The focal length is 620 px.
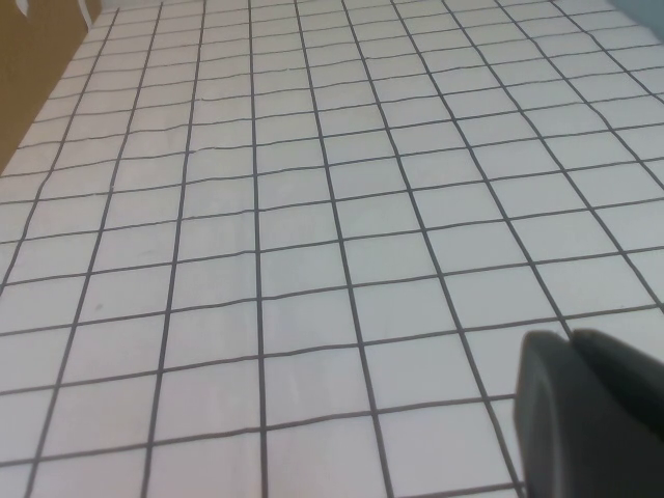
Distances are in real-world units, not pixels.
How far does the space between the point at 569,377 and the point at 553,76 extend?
17.85 inches

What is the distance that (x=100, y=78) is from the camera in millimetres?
566

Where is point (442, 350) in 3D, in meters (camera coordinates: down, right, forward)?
(0.044, 0.056, 0.294)

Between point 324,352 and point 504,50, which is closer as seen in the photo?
point 324,352

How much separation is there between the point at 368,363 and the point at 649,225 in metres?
0.182

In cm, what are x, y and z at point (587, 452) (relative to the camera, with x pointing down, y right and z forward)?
(2.1, 2.8, 6.8)

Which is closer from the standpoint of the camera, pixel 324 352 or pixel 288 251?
pixel 324 352

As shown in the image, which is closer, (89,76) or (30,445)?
(30,445)

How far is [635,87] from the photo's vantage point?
1.534ft

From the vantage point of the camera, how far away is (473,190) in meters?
0.388

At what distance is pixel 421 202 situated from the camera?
383mm

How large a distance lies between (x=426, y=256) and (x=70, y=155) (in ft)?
0.926

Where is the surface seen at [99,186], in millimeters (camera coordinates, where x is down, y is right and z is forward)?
(-48, -153, 430)

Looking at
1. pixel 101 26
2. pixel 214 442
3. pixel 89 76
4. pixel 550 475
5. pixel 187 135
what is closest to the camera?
pixel 550 475

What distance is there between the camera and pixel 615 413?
80 mm

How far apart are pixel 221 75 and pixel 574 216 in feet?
1.079

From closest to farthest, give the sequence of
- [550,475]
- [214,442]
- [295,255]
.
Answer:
[550,475], [214,442], [295,255]

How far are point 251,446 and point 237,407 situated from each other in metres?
0.022

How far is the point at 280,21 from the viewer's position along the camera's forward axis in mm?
633

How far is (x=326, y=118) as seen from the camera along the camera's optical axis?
47.4cm

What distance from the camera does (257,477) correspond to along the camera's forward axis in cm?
25.4

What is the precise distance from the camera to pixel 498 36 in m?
0.557

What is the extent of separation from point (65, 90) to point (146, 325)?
0.320m
